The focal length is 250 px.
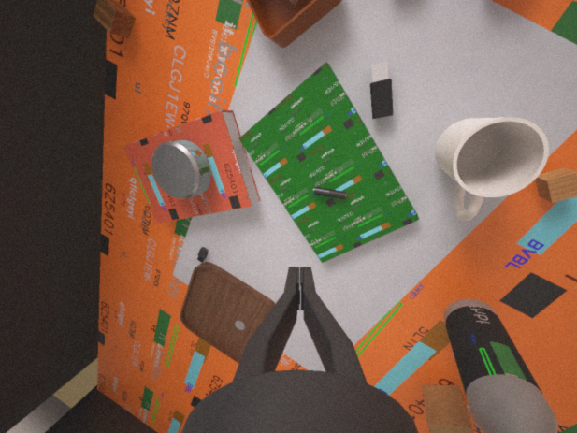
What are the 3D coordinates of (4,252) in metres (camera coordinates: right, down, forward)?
(-0.571, 0.074, 0.530)

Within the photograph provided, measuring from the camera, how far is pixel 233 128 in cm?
37.2

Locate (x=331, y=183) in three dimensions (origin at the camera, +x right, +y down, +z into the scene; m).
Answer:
(0.061, -0.045, 0.342)

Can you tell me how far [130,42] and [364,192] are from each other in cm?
42.2

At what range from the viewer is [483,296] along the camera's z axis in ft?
1.110

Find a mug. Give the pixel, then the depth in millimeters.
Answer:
(490, 158), 280 millimeters

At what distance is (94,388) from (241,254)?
2.997 feet

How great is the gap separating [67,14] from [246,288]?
1.827 feet

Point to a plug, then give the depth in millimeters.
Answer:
[381, 92], 285 millimeters

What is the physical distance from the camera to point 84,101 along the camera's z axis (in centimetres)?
52.3

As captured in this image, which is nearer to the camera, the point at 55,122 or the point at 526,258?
the point at 526,258

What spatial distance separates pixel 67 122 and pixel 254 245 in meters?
0.450

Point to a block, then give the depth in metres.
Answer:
(559,185), 0.249 metres

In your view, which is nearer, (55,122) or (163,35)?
(163,35)

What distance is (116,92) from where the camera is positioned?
1.438ft

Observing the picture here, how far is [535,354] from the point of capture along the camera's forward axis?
340 mm

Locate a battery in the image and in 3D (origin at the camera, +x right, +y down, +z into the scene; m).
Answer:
(329, 193), at (0.057, -0.031, 0.337)

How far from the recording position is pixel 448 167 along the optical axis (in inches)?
9.44

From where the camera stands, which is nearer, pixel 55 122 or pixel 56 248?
pixel 55 122

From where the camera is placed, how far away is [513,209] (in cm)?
29.2

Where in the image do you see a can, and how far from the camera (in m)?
(180, 168), 0.363 m

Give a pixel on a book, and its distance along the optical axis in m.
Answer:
[327,159], 0.333 m

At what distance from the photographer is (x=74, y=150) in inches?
21.71
